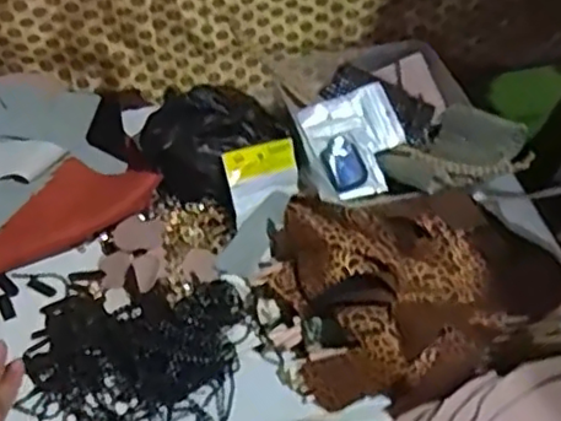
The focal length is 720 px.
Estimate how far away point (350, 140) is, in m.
0.736
